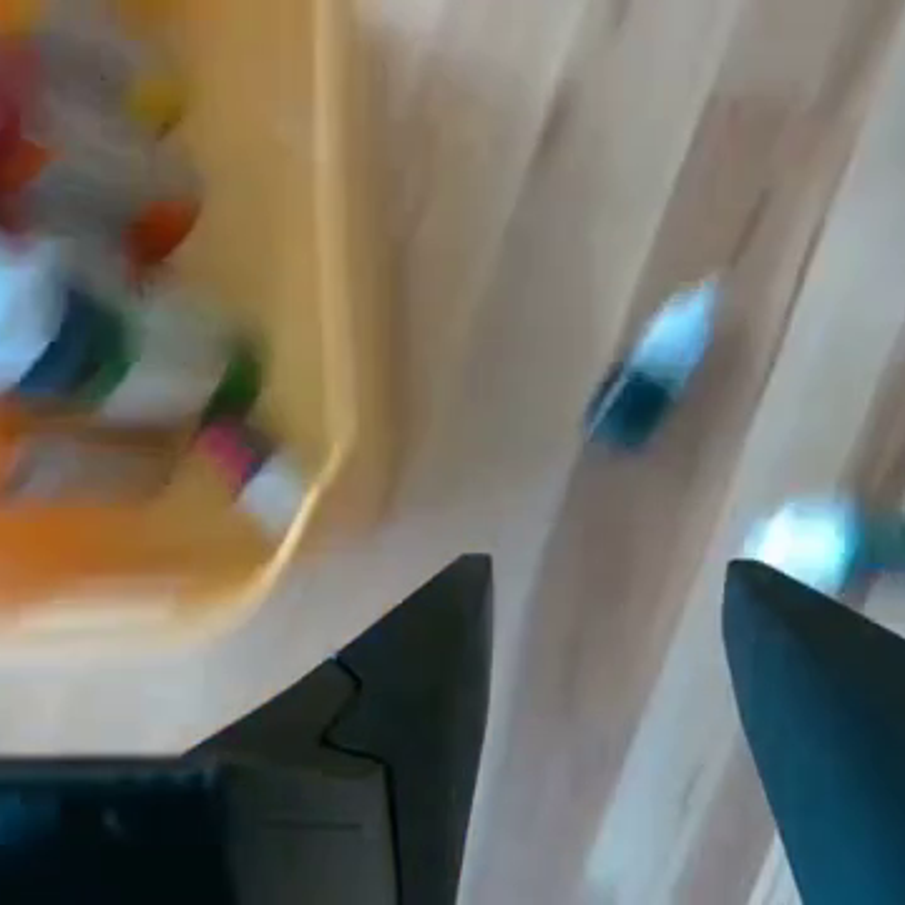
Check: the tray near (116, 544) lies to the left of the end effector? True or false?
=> true
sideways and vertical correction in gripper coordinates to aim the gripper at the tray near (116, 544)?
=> 14.1 cm left; 5.1 cm down
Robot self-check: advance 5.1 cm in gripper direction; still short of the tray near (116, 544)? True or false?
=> true
